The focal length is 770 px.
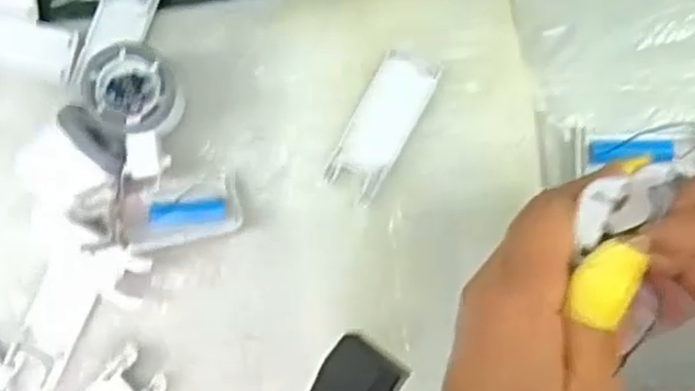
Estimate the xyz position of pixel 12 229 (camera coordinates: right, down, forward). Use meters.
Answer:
(-0.238, 0.024, 0.560)

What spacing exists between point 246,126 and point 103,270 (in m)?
0.143

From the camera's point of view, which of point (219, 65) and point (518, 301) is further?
point (219, 65)

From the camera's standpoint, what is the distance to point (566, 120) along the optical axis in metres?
0.497

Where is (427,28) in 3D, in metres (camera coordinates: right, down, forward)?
(0.053, -0.111, 0.512)

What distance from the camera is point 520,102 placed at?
500 mm

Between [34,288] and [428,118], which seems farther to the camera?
[34,288]

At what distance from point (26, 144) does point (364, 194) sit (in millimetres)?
242

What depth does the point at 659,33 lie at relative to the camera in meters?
0.494

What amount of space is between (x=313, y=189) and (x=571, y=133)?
17.3 cm

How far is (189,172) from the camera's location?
535 millimetres

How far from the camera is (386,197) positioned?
511mm

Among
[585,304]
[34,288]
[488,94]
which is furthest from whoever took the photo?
[34,288]

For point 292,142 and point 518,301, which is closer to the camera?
point 518,301

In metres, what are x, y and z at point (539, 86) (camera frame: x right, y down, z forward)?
(0.125, -0.071, 0.501)

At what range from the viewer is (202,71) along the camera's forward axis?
541 millimetres

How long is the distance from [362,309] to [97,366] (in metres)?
0.196

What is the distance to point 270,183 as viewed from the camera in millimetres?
531

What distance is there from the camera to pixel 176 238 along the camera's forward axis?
511 mm

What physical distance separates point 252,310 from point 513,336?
29.9 cm

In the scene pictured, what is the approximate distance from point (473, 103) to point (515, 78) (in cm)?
3.2

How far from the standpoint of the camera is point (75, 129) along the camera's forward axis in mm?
514

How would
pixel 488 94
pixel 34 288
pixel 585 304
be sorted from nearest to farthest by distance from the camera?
pixel 585 304 → pixel 488 94 → pixel 34 288
